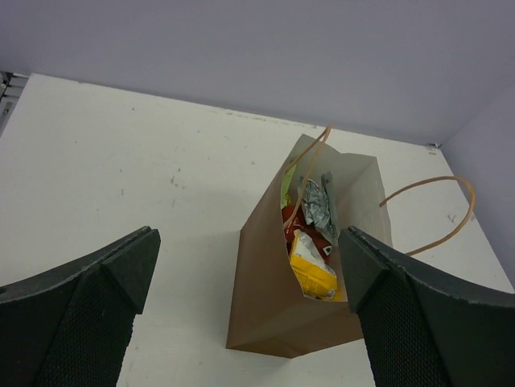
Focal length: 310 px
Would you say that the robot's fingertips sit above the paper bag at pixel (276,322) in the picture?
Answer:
Yes
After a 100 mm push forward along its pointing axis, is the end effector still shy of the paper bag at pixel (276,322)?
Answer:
No
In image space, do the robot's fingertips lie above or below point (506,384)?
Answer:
Above
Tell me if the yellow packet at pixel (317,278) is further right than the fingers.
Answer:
Yes
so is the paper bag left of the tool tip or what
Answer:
No
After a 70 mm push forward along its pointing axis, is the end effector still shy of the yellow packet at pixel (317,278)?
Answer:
Yes
